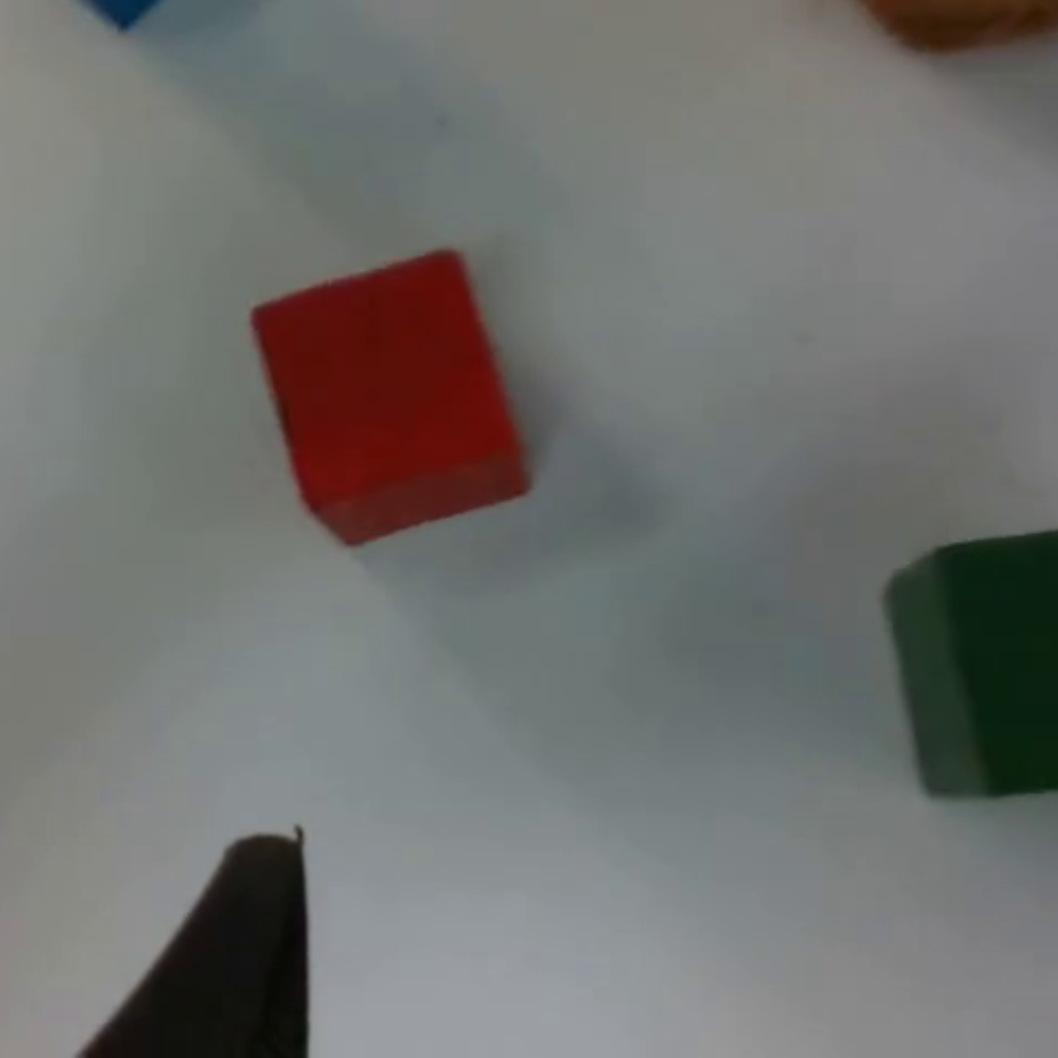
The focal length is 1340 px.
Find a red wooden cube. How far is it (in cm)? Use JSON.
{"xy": [391, 397], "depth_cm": 28.7}
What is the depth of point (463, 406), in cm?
28.4
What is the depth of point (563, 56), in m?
0.349
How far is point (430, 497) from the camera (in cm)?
30.2
